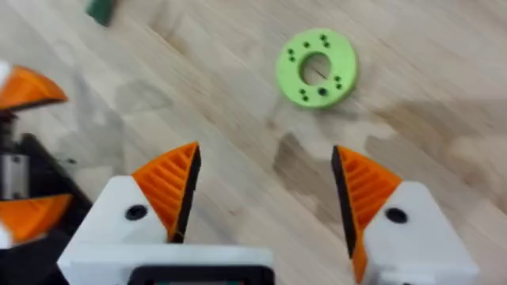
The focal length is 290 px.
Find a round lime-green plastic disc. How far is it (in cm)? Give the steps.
Position in the image: (319, 40)
Endpoints: (276, 68), (356, 68)
Size in pixels = 356 − 276 = 80 px
Physical size ≈ 8.8 cm
Distance from the camera = focal length × physical size / size in pixels = 290 × 8.8 / 80 = 31.9 cm
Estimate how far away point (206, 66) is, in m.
0.392
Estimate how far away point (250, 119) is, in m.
0.373
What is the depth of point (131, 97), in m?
0.436
